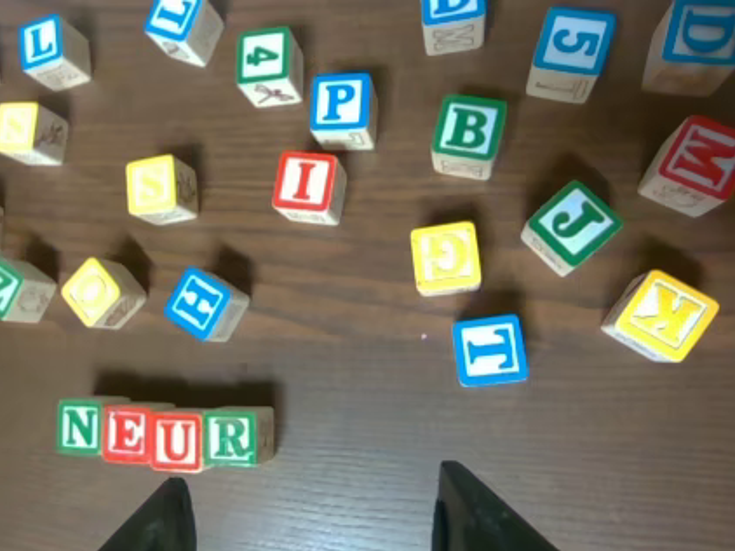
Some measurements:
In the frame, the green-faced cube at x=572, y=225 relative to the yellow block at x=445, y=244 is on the right.
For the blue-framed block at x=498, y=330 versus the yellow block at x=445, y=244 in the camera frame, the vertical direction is down.
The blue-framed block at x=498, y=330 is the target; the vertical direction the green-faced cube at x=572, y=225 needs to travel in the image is down.
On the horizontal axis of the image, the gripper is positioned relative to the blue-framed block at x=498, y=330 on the left.
